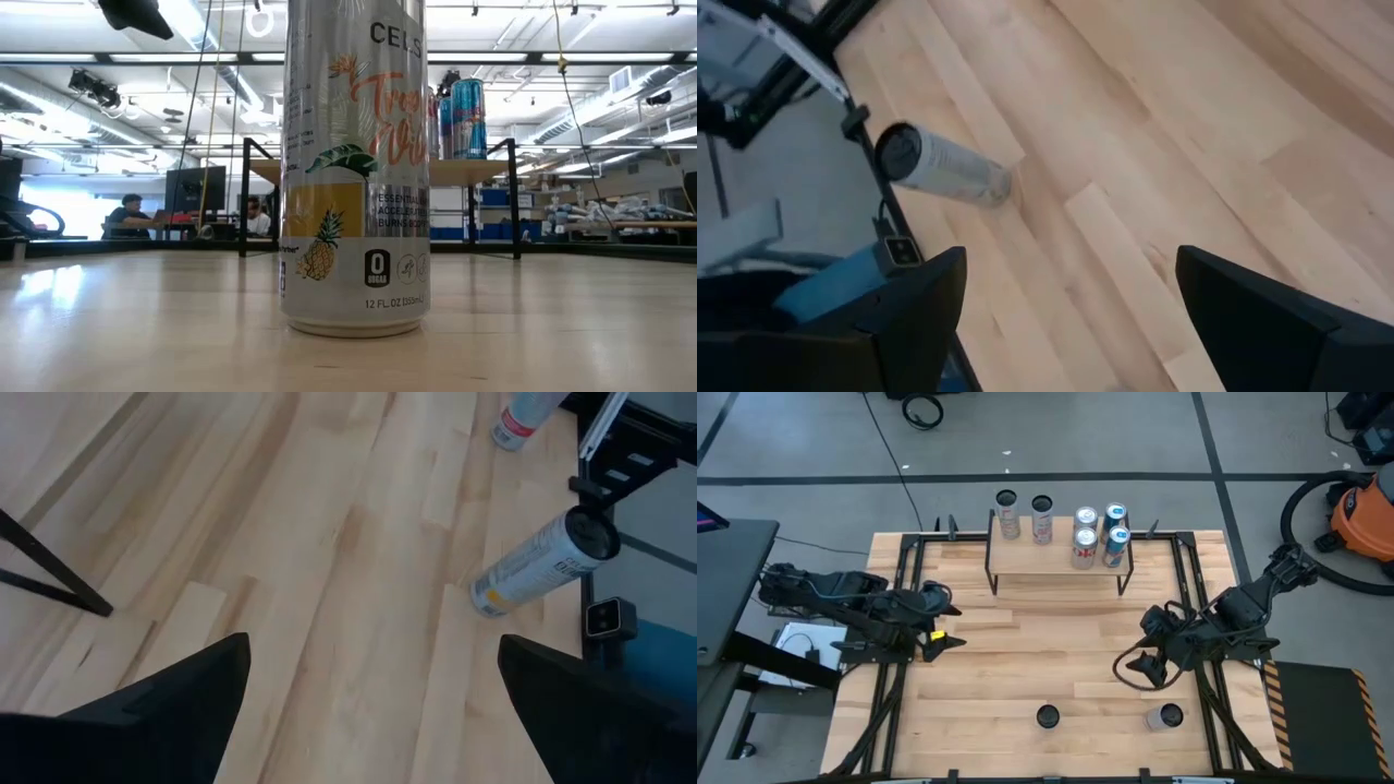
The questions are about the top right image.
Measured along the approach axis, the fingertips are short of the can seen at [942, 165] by 21 centimeters.
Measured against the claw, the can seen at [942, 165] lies left.
